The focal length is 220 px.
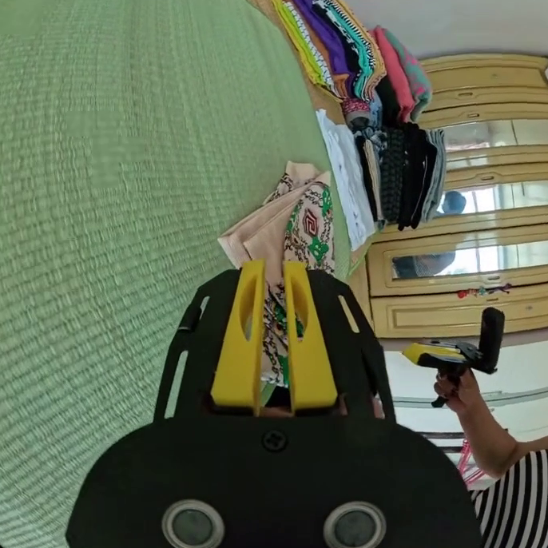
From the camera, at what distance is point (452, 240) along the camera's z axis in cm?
108.9

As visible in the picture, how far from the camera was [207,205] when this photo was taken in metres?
0.189

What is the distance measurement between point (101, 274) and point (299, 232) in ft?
0.773

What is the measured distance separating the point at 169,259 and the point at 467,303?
5.461 ft

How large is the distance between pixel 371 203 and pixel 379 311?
927 millimetres

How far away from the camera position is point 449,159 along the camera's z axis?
94.1 centimetres

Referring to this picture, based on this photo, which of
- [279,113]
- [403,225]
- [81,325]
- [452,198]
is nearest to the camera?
[81,325]

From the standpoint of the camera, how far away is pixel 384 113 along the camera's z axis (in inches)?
29.75

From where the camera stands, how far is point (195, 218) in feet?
0.583

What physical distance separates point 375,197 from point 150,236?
0.881 meters

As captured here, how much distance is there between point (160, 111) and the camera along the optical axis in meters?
0.147

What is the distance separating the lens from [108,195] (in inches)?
4.59

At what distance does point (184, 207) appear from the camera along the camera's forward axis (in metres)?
0.169

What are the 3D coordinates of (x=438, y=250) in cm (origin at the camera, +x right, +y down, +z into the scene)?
(99.9, -14.3, 115.5)

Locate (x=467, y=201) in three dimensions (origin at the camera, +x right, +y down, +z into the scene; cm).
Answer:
(111.4, -41.4, 96.7)

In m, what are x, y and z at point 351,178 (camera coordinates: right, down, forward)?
(0.227, -0.281, 0.608)

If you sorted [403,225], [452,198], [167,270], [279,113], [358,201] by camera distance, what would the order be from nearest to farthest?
[167,270] → [279,113] → [358,201] → [403,225] → [452,198]

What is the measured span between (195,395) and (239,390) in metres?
0.014

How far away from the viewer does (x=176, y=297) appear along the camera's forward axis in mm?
156

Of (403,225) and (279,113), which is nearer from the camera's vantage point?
(279,113)

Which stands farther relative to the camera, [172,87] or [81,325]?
[172,87]

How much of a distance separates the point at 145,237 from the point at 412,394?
207.7cm

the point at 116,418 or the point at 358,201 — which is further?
the point at 358,201
